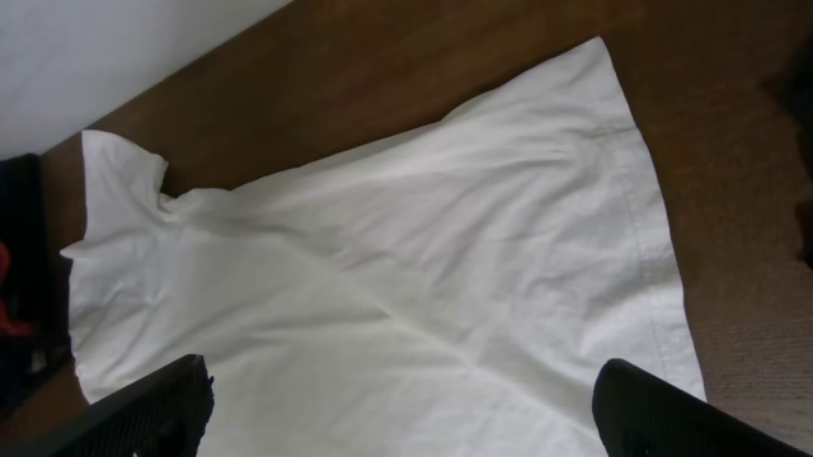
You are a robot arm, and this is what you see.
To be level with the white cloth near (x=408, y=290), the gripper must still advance 21 cm.
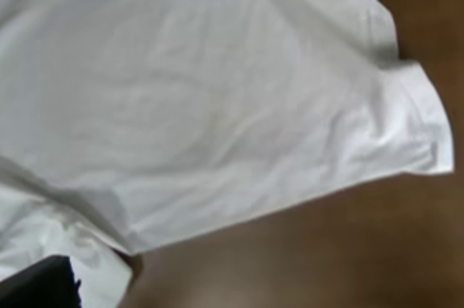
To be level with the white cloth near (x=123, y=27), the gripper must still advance 36 cm.
